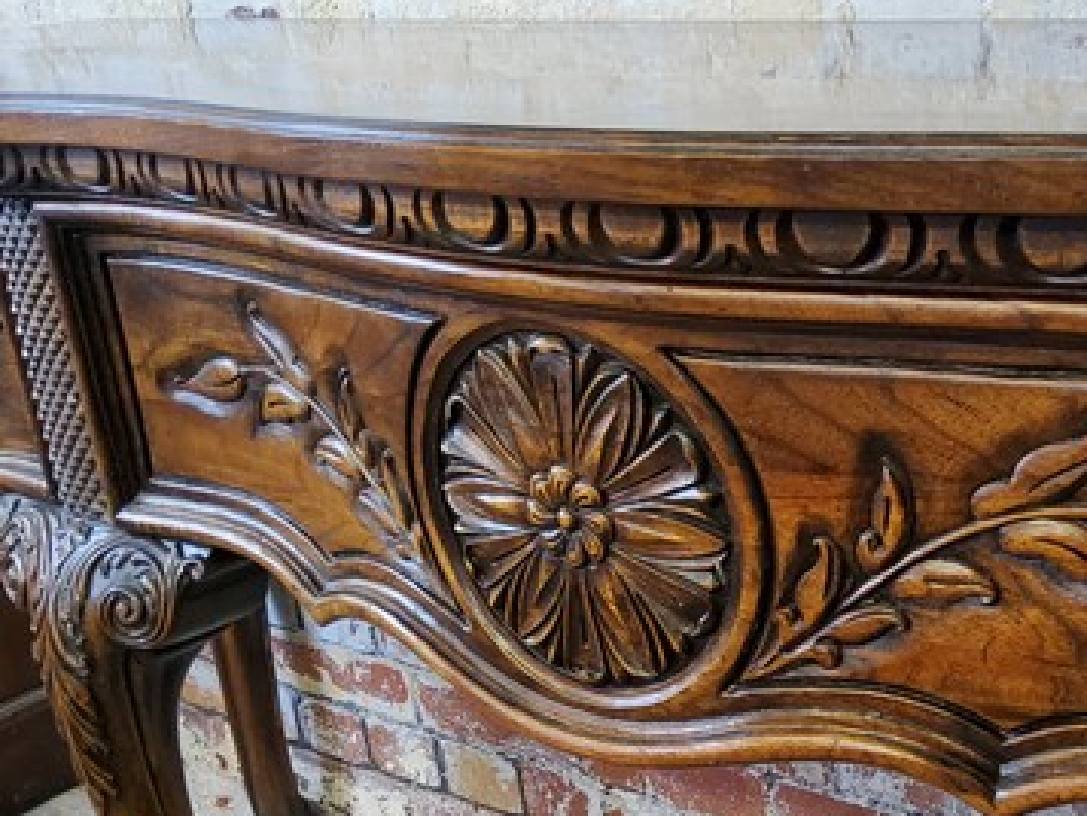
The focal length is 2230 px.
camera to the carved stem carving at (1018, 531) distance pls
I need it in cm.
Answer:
96.4 cm
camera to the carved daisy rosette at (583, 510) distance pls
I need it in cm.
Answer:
105.4 cm
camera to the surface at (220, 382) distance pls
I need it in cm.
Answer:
117.0 cm
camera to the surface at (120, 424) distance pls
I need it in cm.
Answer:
122.9 cm
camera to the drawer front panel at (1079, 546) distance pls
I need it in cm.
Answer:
95.5 cm
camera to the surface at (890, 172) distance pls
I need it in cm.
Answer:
90.6 cm
